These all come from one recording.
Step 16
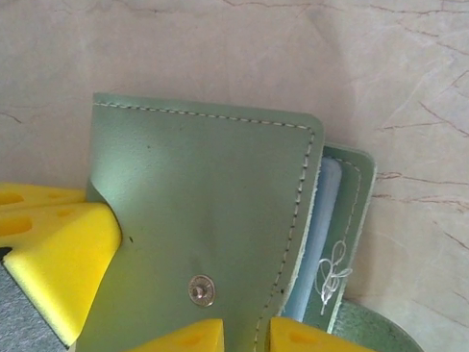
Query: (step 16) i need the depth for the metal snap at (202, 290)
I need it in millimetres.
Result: 104 millimeters.
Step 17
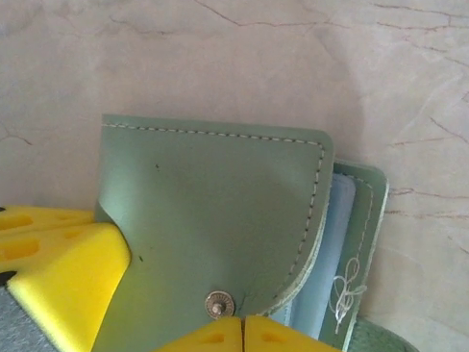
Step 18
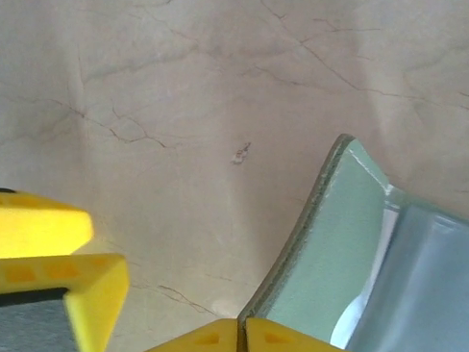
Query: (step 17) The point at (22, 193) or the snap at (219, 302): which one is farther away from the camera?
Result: The point at (22, 193).
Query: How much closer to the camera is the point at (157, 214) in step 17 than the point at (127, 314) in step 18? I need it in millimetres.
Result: 75 millimeters.
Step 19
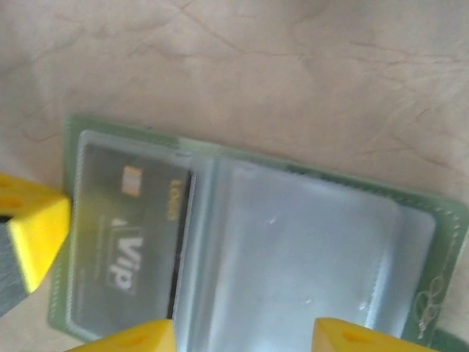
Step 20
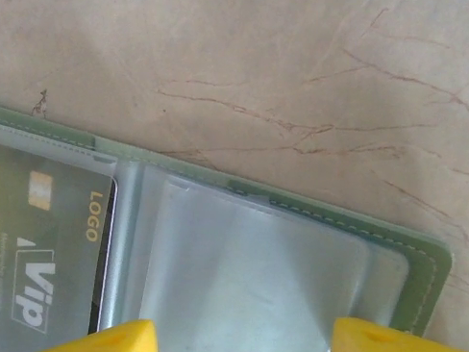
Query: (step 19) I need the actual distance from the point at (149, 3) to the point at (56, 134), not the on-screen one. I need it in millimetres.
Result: 73 millimeters.
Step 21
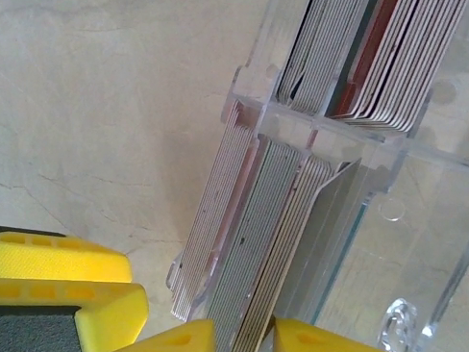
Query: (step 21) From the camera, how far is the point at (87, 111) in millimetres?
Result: 237 millimeters.
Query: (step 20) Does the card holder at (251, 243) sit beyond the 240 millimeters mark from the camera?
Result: No.
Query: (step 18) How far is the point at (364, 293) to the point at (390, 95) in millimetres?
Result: 75 millimeters.
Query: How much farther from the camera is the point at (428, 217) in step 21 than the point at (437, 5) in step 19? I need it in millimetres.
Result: 60 millimeters.
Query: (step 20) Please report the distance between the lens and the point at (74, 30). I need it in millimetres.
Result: 115 millimeters.
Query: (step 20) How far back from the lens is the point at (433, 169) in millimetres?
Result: 89 millimeters.
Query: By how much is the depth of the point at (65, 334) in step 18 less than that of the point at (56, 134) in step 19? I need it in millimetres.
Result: 65 millimeters.
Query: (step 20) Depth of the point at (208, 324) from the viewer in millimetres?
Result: 110 millimeters.
